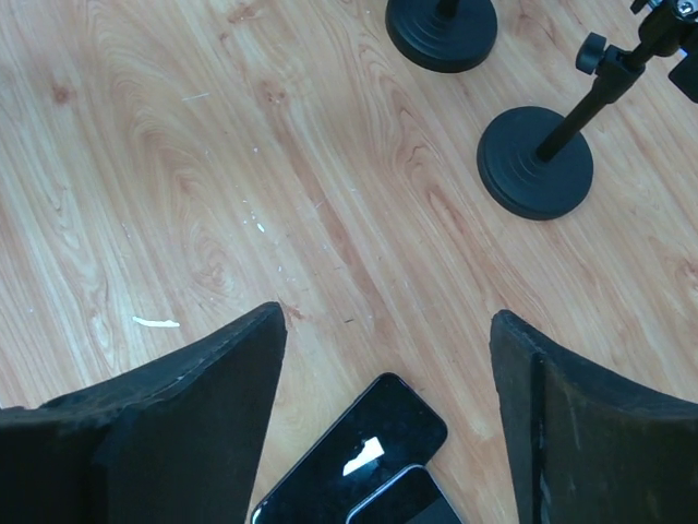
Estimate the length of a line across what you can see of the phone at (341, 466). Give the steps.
Physical size: about 5.5 cm
Edges: (317, 441), (370, 495)
Size in the image = sqrt((370 - 317)^2 + (495 - 441)^2) = 76 px
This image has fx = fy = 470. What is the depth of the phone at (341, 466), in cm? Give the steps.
Distance from the camera = focal length * physical size / size in the image = 470 * 5.5 / 76 = 34.0 cm
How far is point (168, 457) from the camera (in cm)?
8.0
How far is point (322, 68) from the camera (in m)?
0.434
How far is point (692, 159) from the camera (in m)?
0.484
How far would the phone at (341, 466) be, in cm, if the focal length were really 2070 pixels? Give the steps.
Distance from the camera = focal length * physical size / size in the image = 2070 * 5.5 / 76 = 149.8 cm
